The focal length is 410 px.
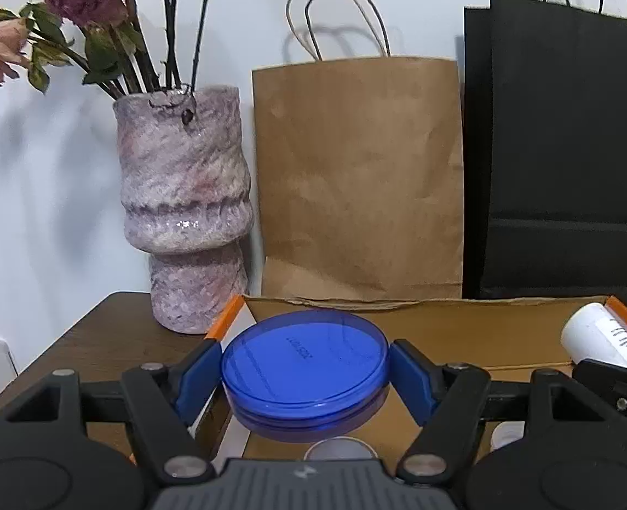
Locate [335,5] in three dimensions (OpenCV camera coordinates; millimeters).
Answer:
(25, -265, 376)

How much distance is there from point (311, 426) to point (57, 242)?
0.56 meters

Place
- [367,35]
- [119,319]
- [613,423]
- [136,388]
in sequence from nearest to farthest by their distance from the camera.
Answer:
[613,423], [136,388], [367,35], [119,319]

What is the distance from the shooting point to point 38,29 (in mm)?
301

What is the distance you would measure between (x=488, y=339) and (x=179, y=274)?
11.36 inches

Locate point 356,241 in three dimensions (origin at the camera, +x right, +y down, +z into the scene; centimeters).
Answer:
(4.1, -1.3, 38.9)

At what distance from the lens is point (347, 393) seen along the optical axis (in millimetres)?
126

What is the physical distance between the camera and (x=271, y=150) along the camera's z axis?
1.309 ft

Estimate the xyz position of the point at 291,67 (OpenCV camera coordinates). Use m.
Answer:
(-0.021, -0.183, 0.369)

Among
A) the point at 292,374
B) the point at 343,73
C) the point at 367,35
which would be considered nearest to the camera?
the point at 292,374

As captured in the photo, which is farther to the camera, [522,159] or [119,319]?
[119,319]

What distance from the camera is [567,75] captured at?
0.28 m

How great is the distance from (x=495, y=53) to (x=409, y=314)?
22.7cm

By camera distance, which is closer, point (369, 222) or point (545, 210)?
point (545, 210)

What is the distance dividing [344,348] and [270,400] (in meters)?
0.04

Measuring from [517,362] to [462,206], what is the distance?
155mm

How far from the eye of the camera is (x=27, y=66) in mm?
266

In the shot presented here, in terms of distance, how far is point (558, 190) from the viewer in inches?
12.15

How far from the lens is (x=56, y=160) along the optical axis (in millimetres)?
480

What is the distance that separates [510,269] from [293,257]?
21.4 centimetres

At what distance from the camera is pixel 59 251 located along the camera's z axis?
0.53m

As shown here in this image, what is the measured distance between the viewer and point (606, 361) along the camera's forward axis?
0.447 feet
